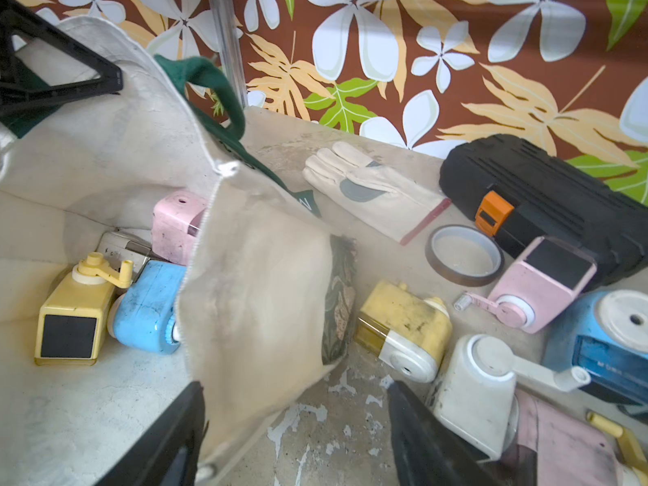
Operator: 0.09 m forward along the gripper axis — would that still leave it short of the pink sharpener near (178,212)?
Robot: Yes
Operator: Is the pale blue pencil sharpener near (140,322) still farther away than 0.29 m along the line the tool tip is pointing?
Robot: No
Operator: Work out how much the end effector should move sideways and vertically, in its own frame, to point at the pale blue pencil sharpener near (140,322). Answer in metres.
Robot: 0.150 m to the left, 0.094 m down
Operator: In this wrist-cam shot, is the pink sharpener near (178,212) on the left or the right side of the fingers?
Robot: Left
